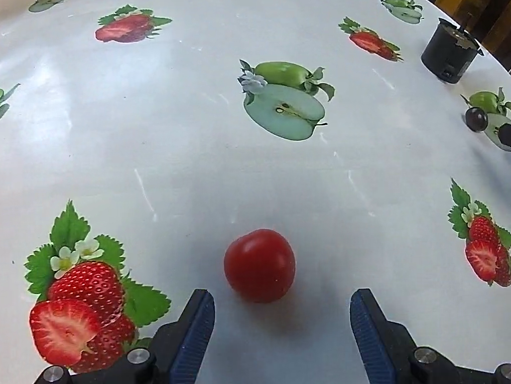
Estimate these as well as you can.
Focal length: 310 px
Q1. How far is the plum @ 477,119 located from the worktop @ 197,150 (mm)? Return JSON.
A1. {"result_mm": 276}

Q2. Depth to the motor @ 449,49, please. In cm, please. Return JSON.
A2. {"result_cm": 27.7}

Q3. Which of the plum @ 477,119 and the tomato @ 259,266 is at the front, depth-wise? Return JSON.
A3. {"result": "tomato"}

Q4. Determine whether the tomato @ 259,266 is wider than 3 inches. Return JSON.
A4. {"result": false}

